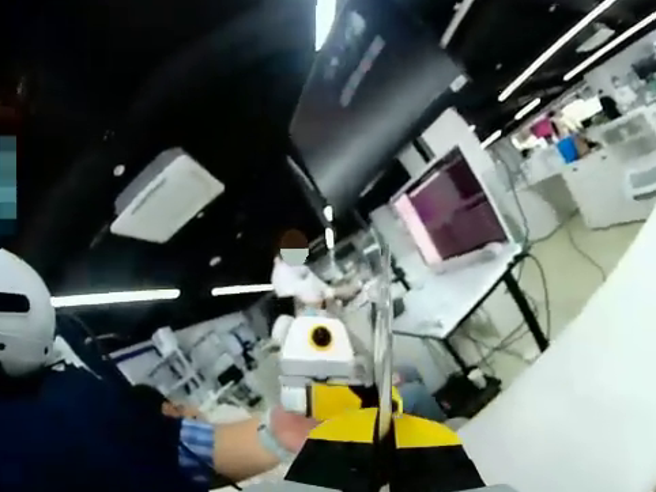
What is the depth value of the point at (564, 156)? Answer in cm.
204.4
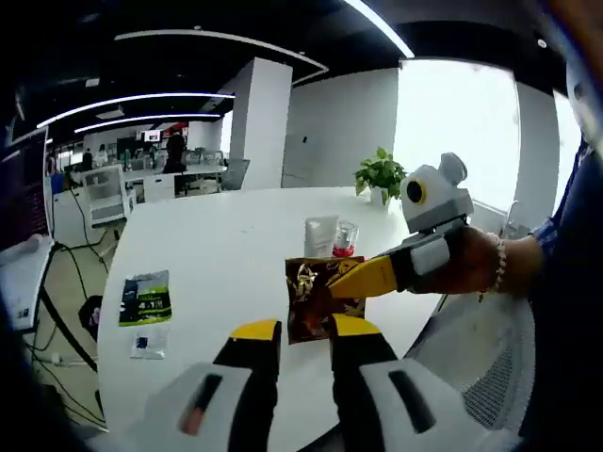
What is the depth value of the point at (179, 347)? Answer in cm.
21.4
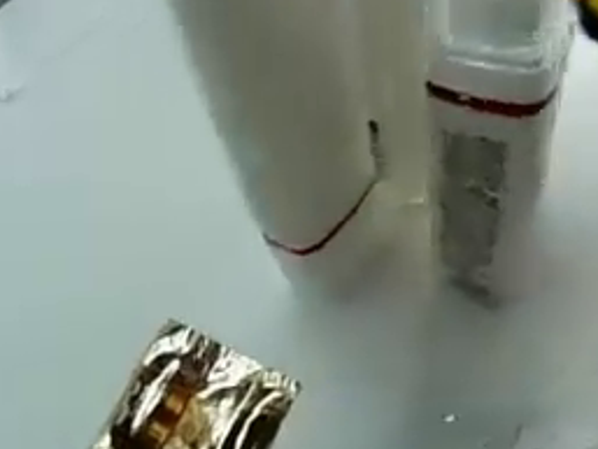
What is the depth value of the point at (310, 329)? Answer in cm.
16.8
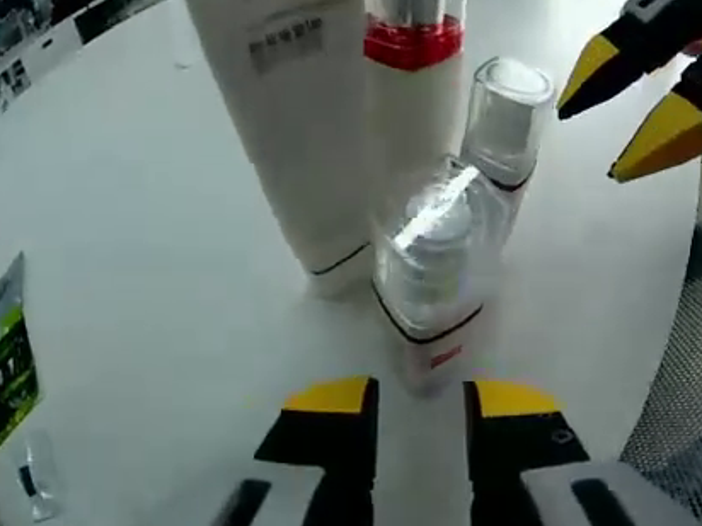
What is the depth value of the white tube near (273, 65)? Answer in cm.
8.6
